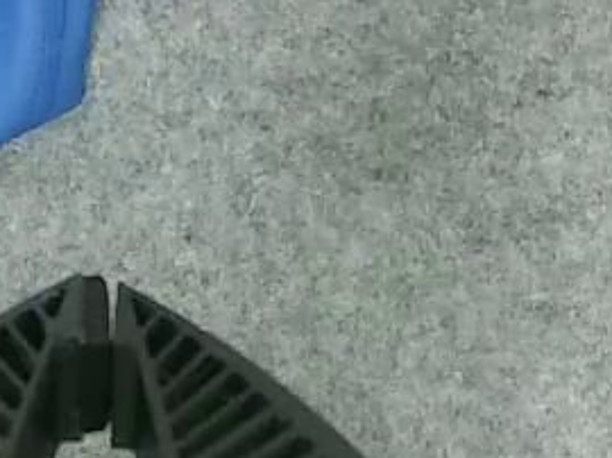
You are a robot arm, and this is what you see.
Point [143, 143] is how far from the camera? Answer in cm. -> 27.3
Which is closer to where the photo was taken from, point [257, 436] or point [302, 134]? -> point [257, 436]
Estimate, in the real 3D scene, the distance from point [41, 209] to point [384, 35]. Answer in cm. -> 10.5
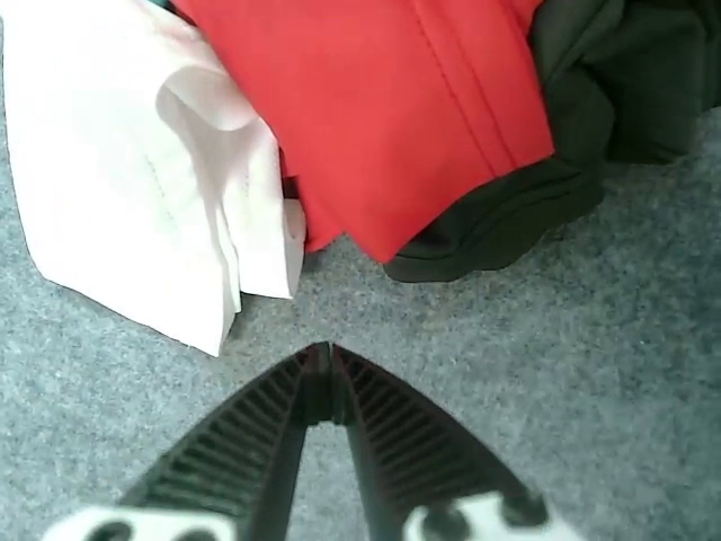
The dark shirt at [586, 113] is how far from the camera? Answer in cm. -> 14.3
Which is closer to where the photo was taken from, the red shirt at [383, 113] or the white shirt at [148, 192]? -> red shirt
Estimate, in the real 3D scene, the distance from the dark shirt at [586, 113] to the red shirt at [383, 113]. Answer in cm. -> 6.3
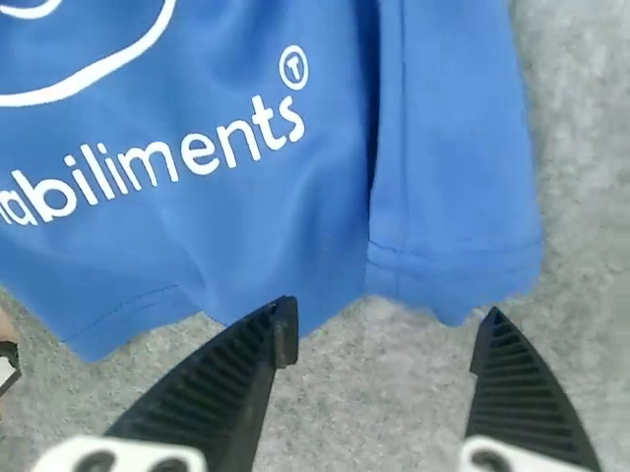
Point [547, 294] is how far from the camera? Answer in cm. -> 19.7
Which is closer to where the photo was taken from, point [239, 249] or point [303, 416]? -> point [239, 249]
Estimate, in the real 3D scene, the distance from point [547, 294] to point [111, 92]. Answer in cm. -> 19.5
